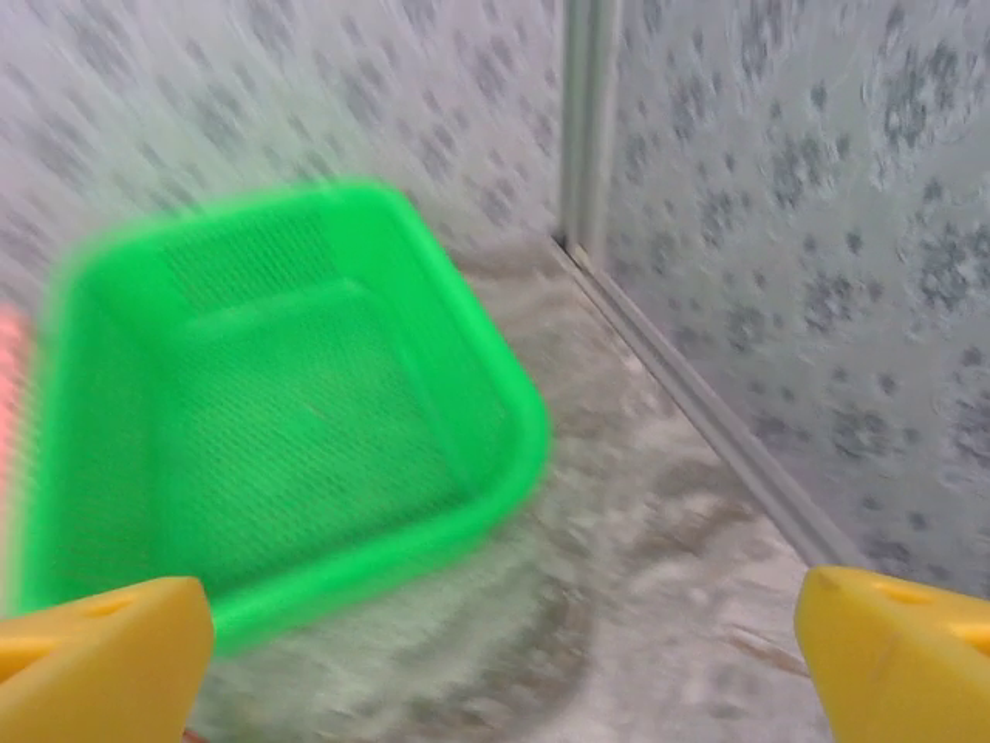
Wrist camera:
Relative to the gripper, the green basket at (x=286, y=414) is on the left.
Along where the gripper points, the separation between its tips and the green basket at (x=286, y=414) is 33.0 cm.
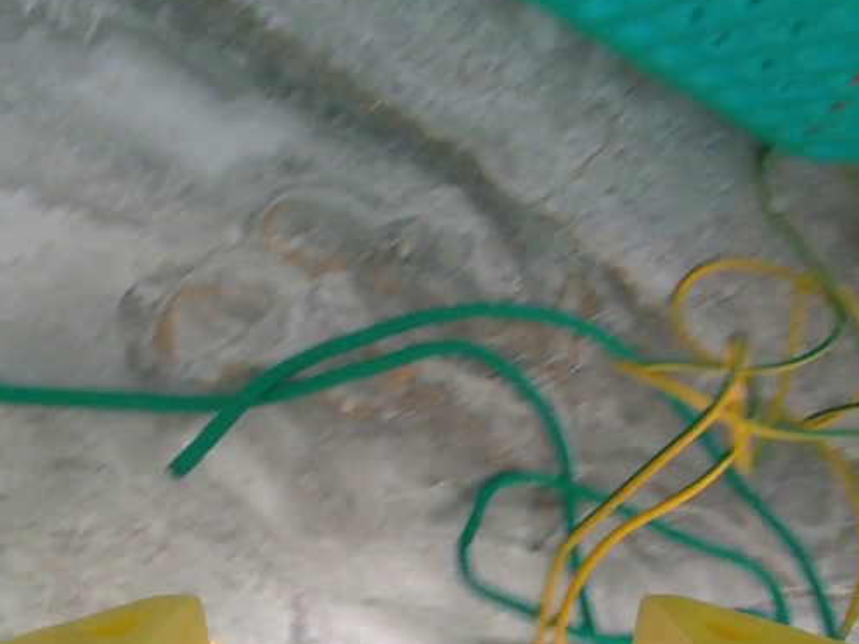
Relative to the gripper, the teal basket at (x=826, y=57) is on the right.
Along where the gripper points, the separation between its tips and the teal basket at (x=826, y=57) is 6.8 cm.
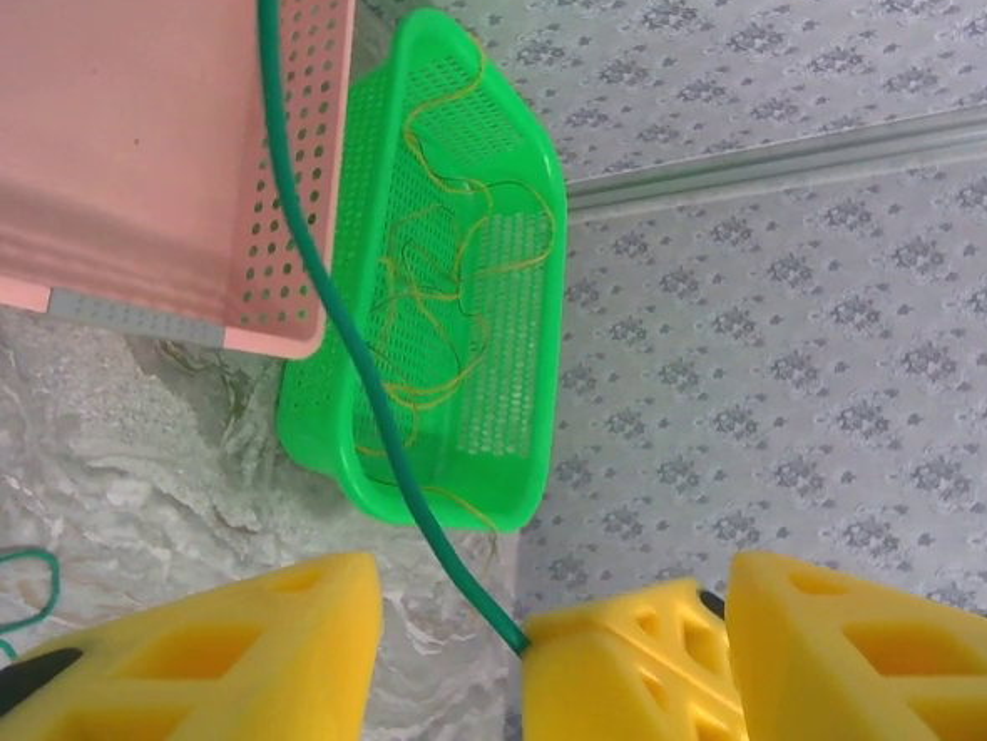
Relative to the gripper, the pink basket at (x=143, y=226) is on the left.
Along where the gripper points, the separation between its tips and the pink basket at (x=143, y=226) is 29.2 cm.
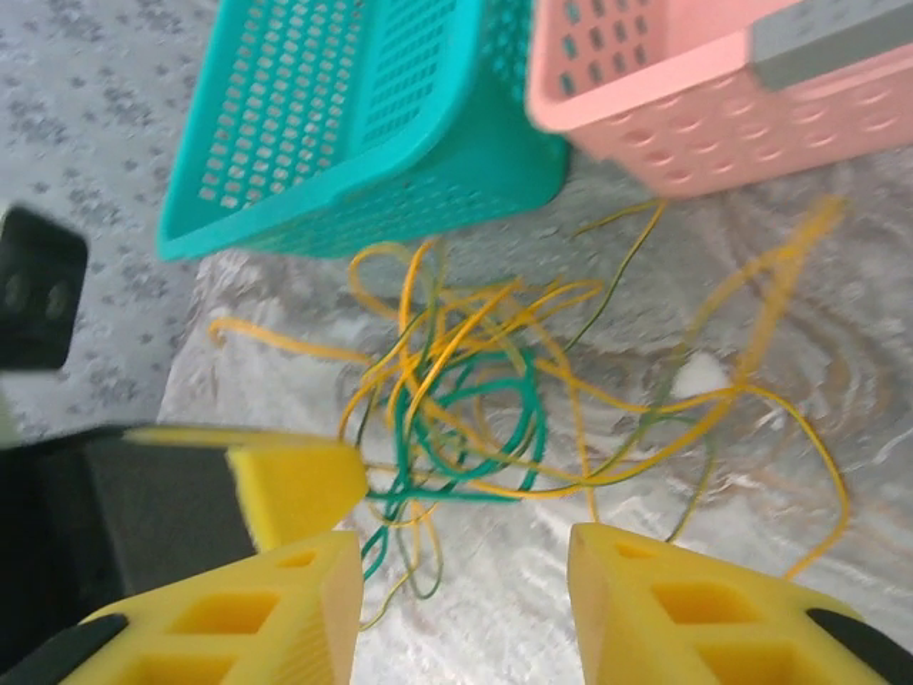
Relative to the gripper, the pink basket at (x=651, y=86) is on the right.
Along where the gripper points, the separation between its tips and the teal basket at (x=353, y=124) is 37.5 cm.
